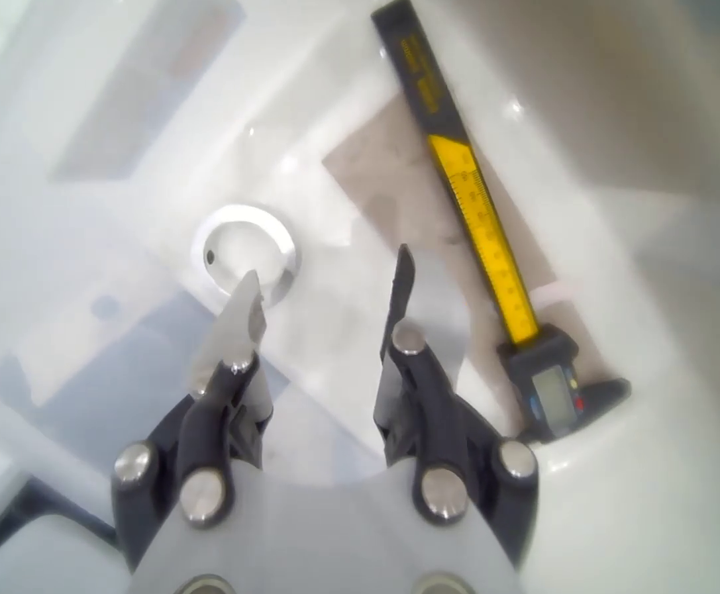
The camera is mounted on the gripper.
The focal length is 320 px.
### Along the viewing direction, how far away is the surface at (15, 528) (centimetres)? Digits only.
24.6

### closer to camera: the surface at (432, 427) or the surface at (505, 40)?
surface at (432, 427)

### For this image, determine the depth of the caliper @ (479, 206). In centimetres, please. Digits only.
14.3

### Camera distance of the surface at (107, 8) (centimetres)? Digits only.
11.0

### Find the distance between the surface at (15, 47) and the camera. In centimetres, please. Digits only.
11.0

### How far does the surface at (247, 468) lie from the point of view of this shot (centimetres)? Digits only.
6.4

